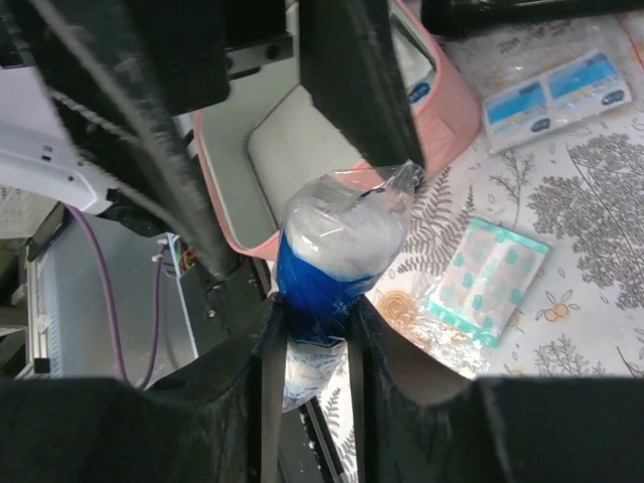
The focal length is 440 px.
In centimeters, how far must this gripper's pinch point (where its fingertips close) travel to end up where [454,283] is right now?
24.2

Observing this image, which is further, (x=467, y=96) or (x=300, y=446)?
(x=300, y=446)

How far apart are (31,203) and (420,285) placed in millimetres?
831

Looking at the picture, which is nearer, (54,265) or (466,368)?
(466,368)

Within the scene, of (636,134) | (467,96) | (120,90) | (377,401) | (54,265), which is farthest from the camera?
(54,265)

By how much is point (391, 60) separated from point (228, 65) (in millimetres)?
71

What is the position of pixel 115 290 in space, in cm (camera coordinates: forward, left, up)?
(69.4, 33.2, -7.8)

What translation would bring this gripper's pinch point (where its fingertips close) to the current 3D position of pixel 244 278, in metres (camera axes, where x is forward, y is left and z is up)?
(0.372, 0.092, -0.024)

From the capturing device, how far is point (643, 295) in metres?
0.290

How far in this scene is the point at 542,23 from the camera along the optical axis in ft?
1.222

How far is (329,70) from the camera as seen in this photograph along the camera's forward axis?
0.484ft

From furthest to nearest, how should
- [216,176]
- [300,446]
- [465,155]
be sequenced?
1. [216,176]
2. [300,446]
3. [465,155]

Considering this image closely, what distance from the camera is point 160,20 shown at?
137mm

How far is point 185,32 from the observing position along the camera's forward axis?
14.4cm

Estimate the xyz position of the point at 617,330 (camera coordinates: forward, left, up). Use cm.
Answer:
(29.4, -20.1, -6.1)

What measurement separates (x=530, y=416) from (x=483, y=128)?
0.392 metres

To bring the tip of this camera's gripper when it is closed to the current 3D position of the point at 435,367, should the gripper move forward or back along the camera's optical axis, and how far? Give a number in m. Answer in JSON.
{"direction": "back", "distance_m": 0.067}

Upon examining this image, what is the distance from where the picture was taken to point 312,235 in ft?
0.362

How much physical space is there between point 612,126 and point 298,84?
1.107 ft

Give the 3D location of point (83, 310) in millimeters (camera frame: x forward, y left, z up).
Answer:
(745, 414, -119)

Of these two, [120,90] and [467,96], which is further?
[467,96]

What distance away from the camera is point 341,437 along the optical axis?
40.0 centimetres

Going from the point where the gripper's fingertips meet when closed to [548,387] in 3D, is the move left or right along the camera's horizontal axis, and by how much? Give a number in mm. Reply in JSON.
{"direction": "right", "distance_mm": 19}

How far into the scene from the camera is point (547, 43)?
36.6 centimetres

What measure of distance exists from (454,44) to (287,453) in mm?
434

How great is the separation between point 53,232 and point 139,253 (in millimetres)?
324

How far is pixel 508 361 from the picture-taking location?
1.085 feet
